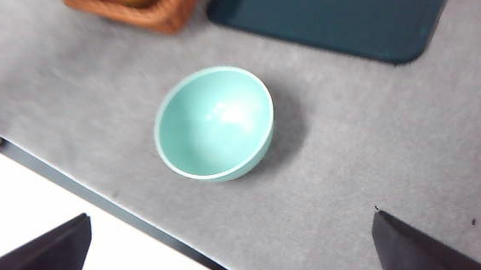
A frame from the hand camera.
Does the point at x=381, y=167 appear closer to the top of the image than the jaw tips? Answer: Yes.
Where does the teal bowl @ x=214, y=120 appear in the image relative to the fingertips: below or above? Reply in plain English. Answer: The teal bowl @ x=214, y=120 appears above the fingertips in the image.
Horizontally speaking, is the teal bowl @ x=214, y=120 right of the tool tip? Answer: no
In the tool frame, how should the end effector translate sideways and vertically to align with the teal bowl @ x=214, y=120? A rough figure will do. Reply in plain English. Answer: The alignment correction needed for the teal bowl @ x=214, y=120 in the end effector's frame is 1 inch to the left and 3 inches down.
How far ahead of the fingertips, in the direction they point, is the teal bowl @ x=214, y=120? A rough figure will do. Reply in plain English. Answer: The axial distance from the jaws to the teal bowl @ x=214, y=120 is 11 inches.
